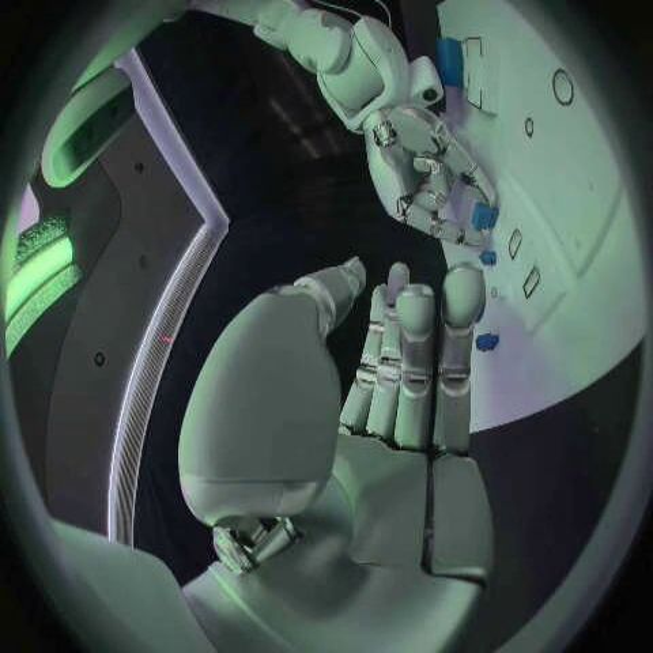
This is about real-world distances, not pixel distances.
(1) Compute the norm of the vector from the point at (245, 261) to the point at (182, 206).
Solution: About 0.808 meters.
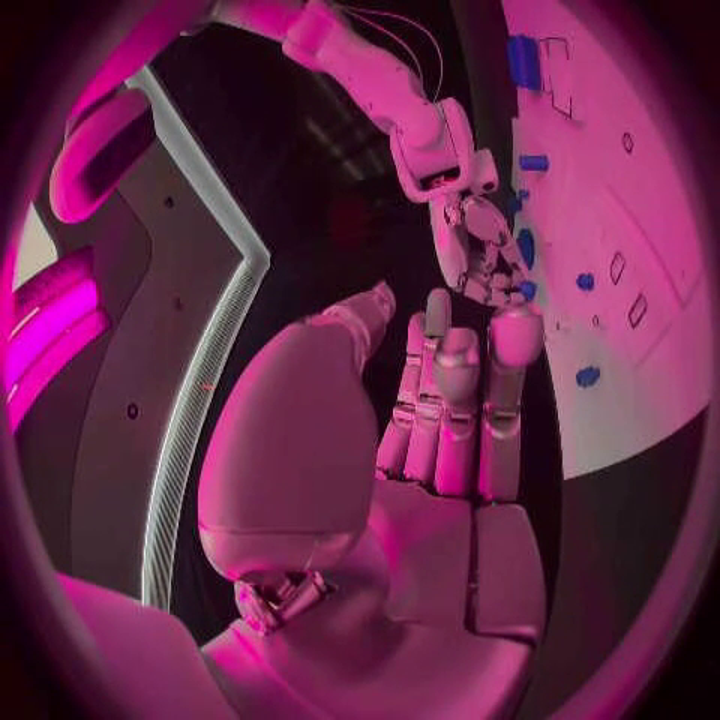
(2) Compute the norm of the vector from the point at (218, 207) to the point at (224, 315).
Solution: About 0.694 meters.
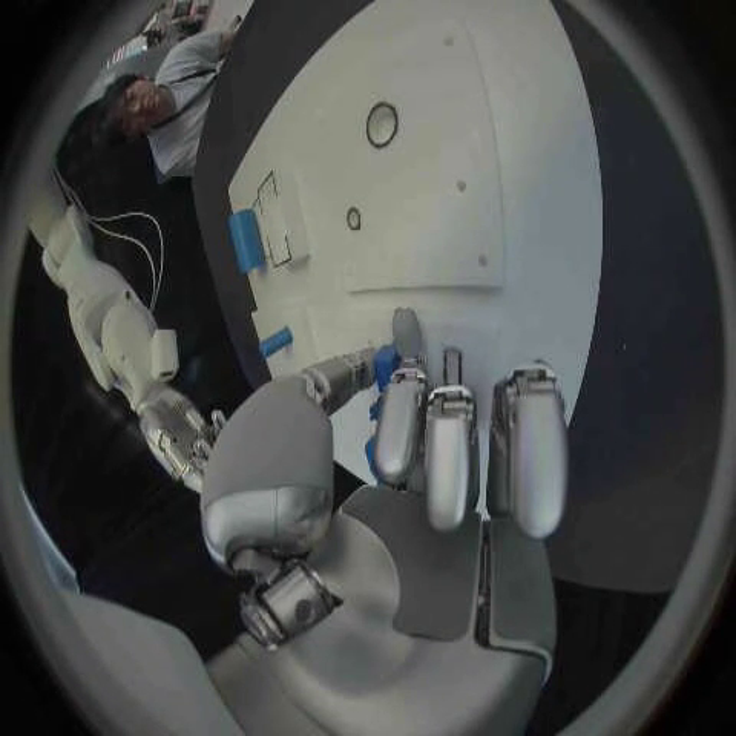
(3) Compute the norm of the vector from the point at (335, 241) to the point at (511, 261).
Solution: About 0.127 meters.
